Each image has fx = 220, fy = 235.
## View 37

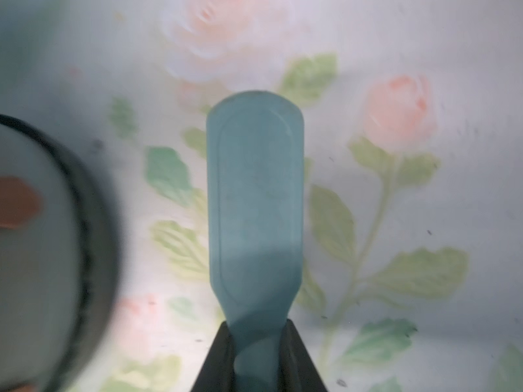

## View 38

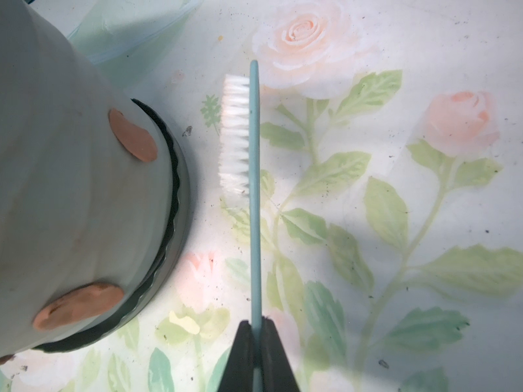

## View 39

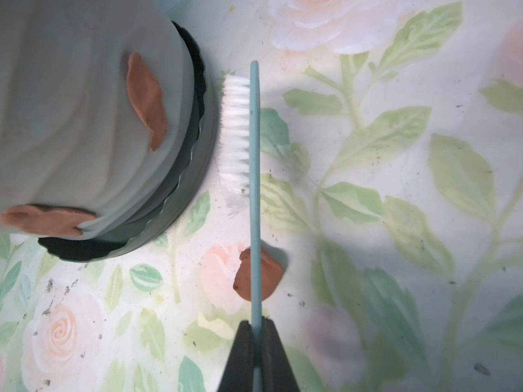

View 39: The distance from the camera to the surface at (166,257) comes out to 173 mm.
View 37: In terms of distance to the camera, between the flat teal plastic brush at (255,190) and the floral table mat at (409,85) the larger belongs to the floral table mat.
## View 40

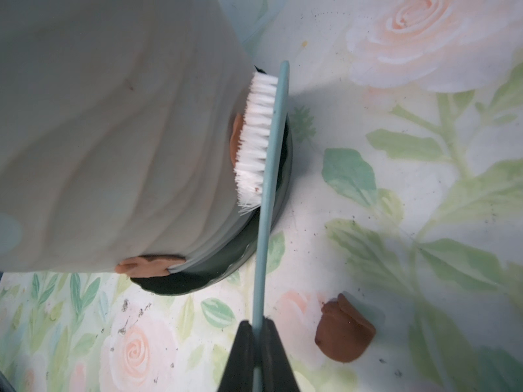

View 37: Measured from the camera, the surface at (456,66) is 156 mm away.
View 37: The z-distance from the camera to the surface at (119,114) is 185 mm.
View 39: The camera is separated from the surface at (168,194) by 162 mm.
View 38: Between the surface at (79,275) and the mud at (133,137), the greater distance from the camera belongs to the mud at (133,137).
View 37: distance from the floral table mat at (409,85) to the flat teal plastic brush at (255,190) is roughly 149 mm
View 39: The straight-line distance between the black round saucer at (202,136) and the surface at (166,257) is 96 mm.
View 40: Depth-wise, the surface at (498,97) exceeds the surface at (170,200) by 43 mm.
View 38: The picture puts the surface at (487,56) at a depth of 171 mm.
